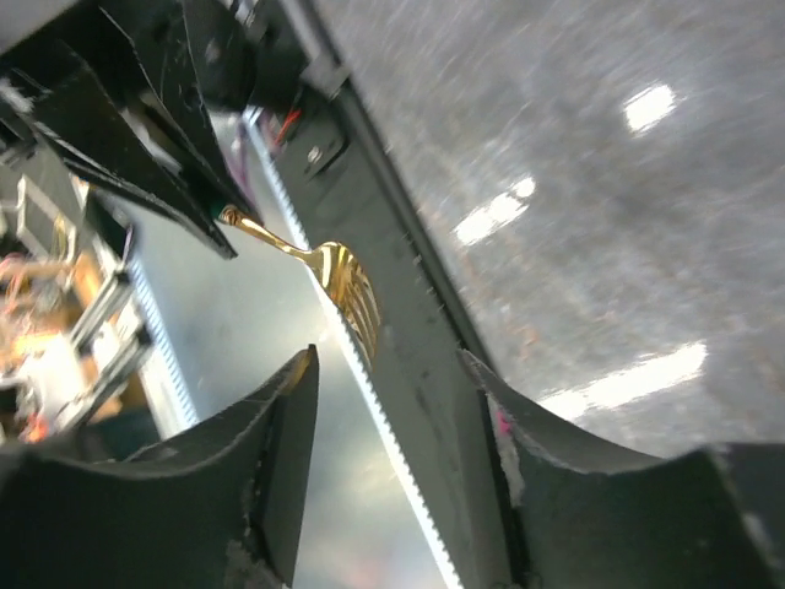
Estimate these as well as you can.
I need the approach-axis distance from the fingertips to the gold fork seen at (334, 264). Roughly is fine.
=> Approximately 4 centimetres.
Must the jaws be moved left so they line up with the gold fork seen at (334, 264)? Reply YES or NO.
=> YES.
